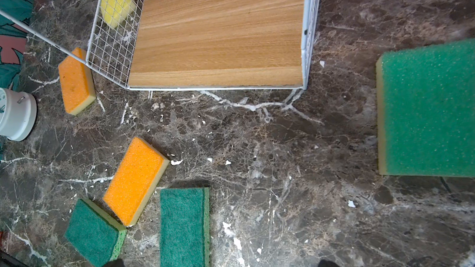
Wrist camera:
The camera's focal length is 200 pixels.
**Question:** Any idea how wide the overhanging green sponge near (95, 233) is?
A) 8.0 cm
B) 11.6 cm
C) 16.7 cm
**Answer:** A)

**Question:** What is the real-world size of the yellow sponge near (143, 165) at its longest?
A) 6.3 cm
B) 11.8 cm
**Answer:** B)

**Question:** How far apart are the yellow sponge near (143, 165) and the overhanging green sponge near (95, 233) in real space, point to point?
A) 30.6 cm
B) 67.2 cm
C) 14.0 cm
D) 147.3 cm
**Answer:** C)

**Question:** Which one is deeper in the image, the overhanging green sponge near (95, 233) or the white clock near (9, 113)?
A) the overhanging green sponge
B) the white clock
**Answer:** B)

